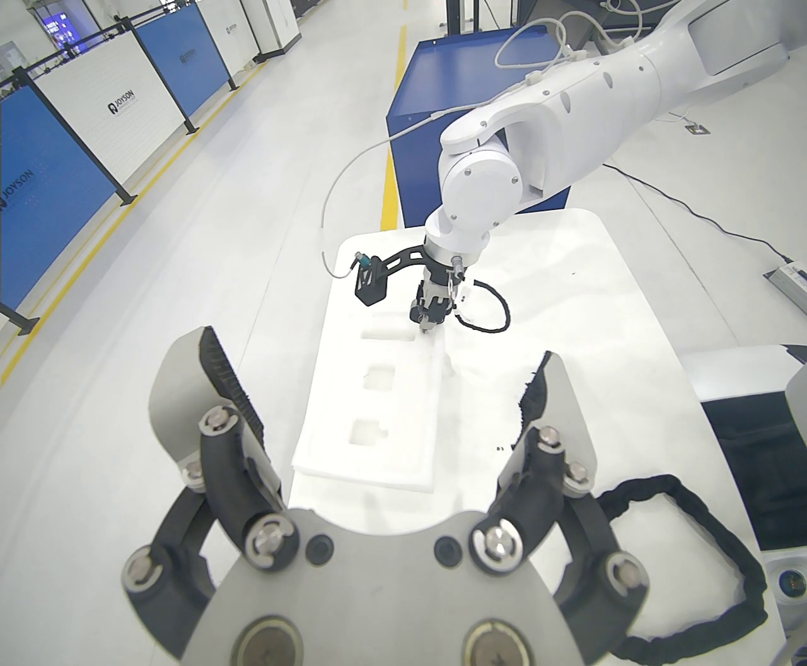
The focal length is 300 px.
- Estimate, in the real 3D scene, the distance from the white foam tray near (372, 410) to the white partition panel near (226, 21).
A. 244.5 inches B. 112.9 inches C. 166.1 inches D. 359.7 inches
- A
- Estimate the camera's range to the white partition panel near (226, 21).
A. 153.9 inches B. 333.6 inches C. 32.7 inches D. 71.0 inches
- A
